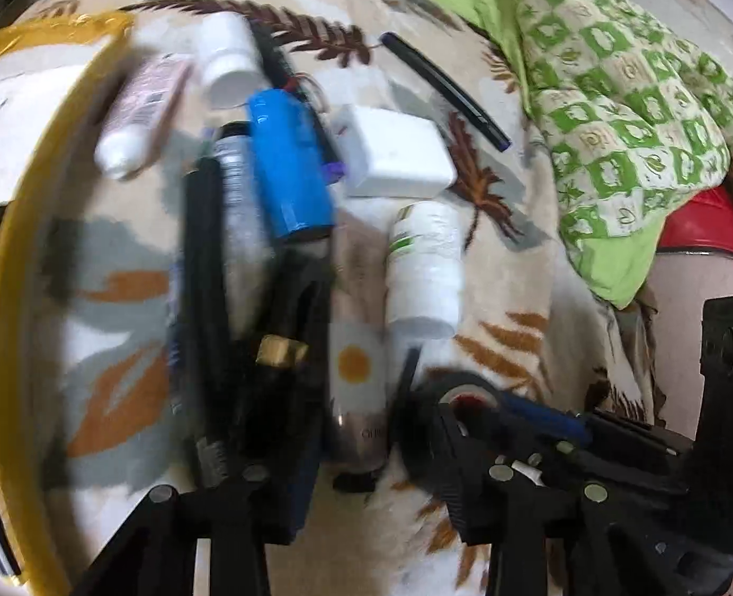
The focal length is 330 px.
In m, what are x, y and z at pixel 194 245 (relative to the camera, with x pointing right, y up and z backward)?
(-0.060, 0.019, -0.102)

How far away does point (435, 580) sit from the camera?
0.095m

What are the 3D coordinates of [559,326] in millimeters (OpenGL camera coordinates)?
(137, -18, -203)

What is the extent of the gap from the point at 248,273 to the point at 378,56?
0.671 feet

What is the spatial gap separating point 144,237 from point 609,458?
0.768 ft

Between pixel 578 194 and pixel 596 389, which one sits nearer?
pixel 596 389

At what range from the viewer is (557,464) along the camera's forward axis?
0.095 meters

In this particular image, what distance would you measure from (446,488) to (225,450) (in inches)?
2.77

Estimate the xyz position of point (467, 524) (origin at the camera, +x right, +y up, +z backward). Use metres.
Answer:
(0.024, -0.054, -0.062)

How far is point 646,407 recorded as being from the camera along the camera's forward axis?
0.803 ft

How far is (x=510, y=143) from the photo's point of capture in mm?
235

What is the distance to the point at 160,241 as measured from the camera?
10.9 cm

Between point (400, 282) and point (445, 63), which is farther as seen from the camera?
point (445, 63)

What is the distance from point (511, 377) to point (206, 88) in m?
0.218

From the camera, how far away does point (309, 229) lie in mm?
119

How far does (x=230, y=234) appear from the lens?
111mm

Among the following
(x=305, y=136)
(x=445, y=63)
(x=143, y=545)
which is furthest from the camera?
(x=445, y=63)

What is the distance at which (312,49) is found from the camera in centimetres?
17.5

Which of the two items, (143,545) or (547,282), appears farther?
(547,282)

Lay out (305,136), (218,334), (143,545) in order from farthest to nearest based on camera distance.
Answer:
1. (305,136)
2. (218,334)
3. (143,545)

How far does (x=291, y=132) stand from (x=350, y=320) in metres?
0.080

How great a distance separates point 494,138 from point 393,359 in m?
0.209

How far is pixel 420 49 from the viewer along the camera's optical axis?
22.6 cm
